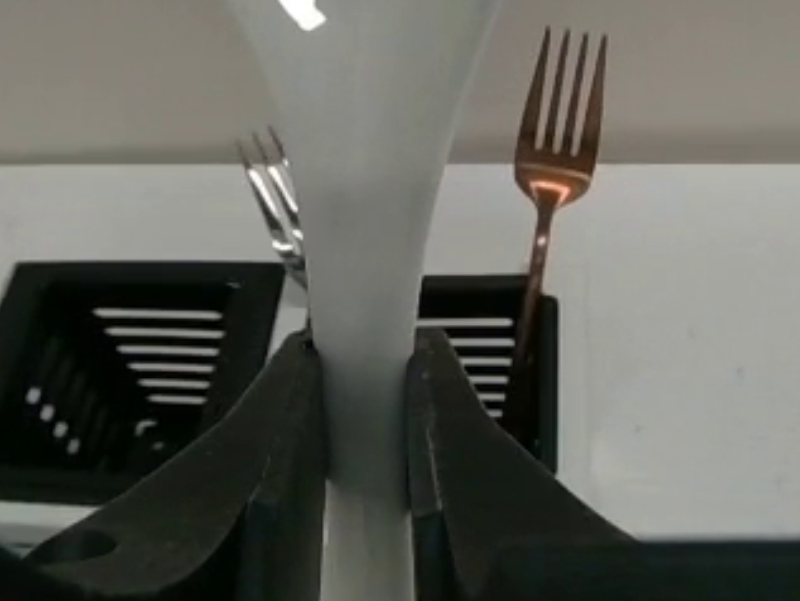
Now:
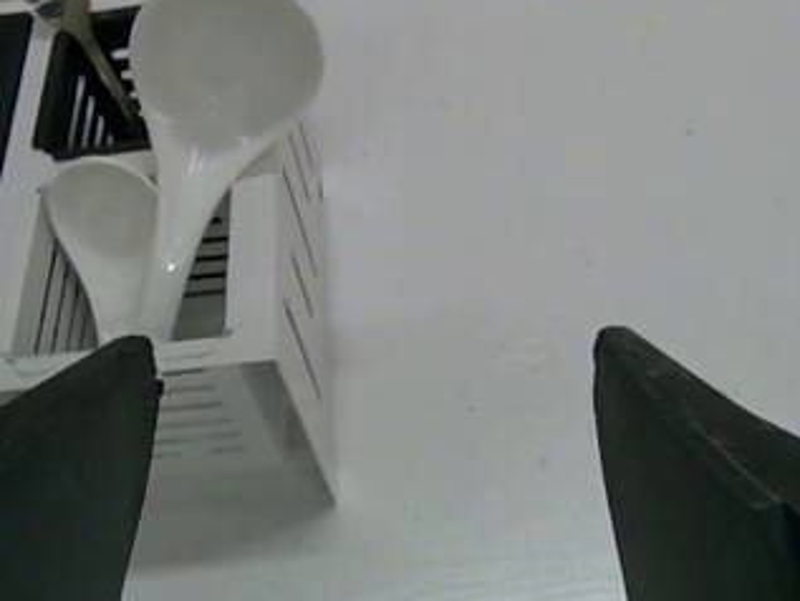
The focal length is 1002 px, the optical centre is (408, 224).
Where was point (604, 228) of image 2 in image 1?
out of view
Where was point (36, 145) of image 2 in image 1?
hidden
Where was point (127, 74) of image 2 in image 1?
hidden
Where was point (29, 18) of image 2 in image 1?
[280, 272]
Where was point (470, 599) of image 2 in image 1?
out of view
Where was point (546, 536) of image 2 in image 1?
out of view
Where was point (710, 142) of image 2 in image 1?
out of view
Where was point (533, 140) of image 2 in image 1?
out of view
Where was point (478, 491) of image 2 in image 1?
out of view
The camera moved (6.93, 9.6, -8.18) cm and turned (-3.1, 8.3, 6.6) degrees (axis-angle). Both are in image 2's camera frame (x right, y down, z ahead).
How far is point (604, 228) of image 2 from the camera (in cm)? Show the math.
Match in image 1: out of view, so can't triangulate
Estimated depth ≈ 50.1 cm
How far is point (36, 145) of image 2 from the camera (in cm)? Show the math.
Match in image 1: hidden, so can't triangulate
Estimated depth ≈ 38.7 cm
